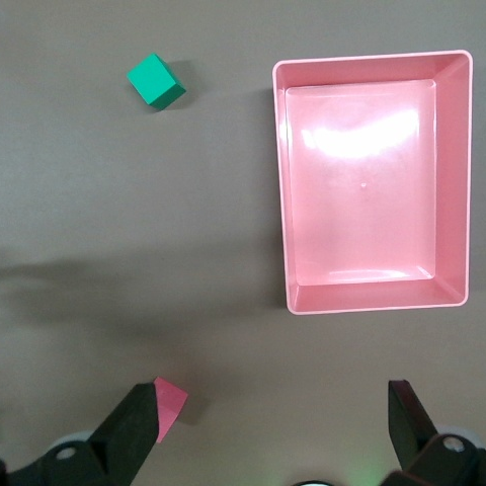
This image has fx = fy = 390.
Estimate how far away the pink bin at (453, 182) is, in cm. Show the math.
Real span ≈ 32.3 cm
Edges: (371, 57), (386, 309)
Span in the image = √((386 − 371)² + (309 − 57)²) = 252 px
Depth = focal length × real span / span in the image = 390 × 32.3 / 252 = 50.0 cm
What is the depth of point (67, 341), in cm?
64.6
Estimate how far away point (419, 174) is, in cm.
58.6
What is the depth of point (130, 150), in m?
0.58
